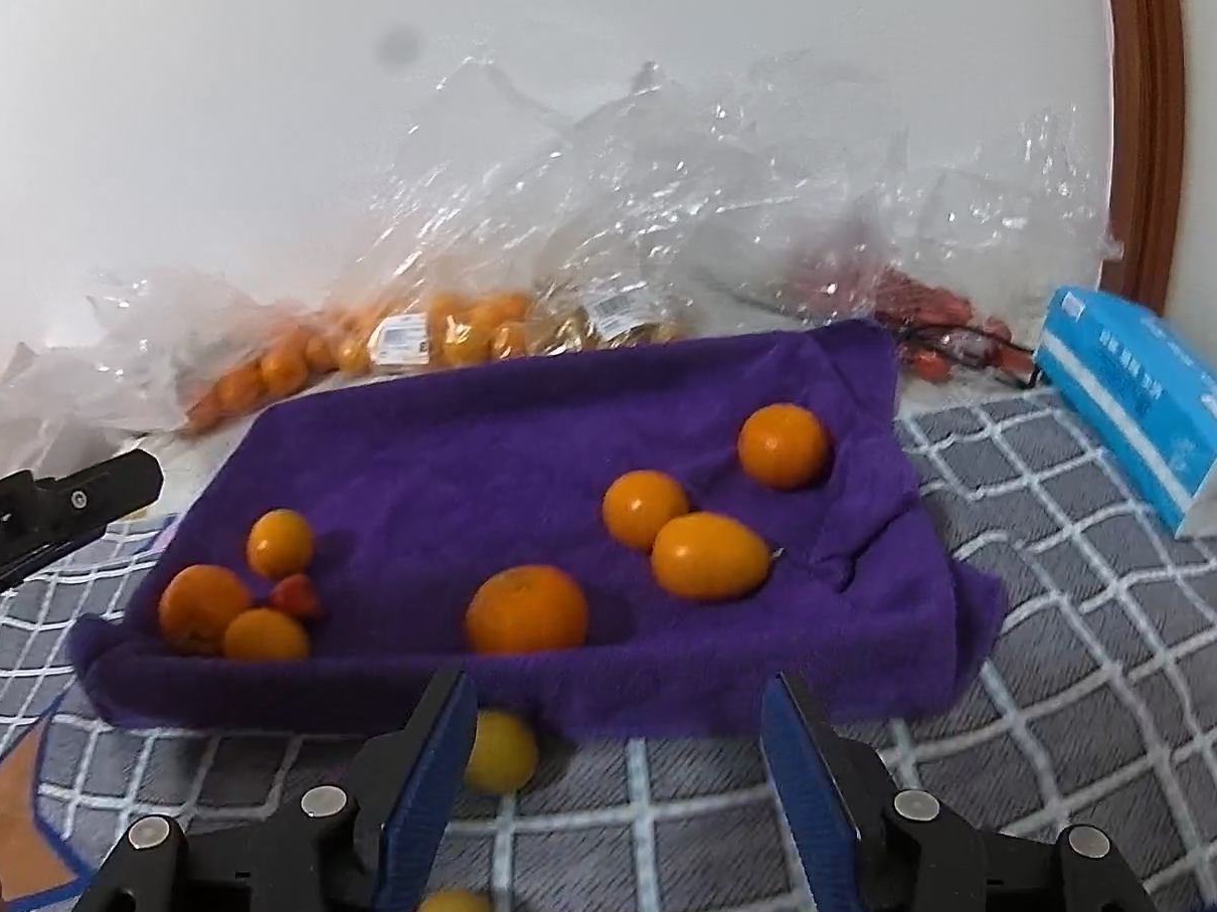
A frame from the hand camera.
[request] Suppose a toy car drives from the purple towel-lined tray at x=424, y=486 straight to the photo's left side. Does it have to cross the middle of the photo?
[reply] No.
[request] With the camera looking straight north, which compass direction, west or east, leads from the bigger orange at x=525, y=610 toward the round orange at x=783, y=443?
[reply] East.
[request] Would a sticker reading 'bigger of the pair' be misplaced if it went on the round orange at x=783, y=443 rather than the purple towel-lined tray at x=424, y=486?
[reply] Yes.
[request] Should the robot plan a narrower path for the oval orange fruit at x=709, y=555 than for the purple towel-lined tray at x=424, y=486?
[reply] Yes.
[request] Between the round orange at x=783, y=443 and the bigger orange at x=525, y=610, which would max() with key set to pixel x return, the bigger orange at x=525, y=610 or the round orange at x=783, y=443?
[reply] The round orange.
